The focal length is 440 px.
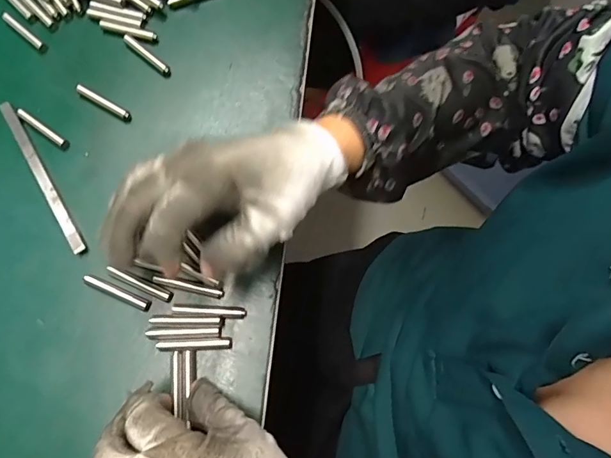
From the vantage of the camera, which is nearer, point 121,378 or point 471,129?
point 121,378

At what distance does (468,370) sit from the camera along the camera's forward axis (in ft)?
0.843

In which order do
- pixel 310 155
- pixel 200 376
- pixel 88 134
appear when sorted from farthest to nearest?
pixel 88 134, pixel 200 376, pixel 310 155

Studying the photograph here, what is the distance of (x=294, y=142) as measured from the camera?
0.256 metres

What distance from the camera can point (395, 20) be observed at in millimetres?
676

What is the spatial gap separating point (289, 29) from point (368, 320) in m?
0.279

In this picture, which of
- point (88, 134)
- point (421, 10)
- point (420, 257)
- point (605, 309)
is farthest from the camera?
point (421, 10)

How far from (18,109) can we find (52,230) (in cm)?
10.5

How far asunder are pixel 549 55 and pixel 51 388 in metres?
0.379

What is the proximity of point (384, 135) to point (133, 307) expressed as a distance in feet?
0.654

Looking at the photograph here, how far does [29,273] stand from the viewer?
0.974 ft

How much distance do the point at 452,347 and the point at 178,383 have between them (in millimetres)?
171

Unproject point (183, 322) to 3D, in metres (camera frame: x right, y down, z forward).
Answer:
(-0.081, 0.062, 0.286)

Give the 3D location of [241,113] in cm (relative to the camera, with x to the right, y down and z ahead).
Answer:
(-5.1, -8.9, 33.9)

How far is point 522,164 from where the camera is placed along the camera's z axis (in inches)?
13.93

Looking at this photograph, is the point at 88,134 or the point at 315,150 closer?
the point at 315,150

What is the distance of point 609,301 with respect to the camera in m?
0.187

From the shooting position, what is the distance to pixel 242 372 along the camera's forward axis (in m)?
0.285

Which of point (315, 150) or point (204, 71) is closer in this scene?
point (315, 150)

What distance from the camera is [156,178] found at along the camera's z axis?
23.7cm

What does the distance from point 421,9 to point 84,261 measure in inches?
23.18

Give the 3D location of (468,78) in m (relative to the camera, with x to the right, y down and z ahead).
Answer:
(0.105, -0.098, 0.294)

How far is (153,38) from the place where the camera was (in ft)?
1.155
